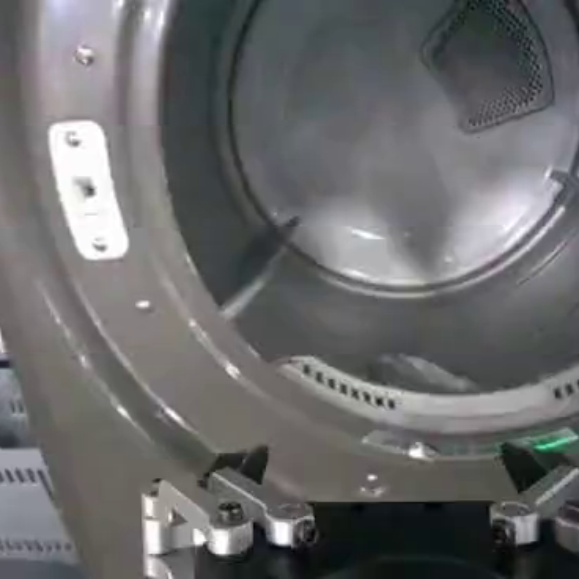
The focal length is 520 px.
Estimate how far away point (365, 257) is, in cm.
6.7
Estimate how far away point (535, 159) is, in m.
0.06
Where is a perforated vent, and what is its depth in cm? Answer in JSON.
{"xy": [485, 49], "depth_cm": 6.0}
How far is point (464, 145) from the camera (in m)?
0.06
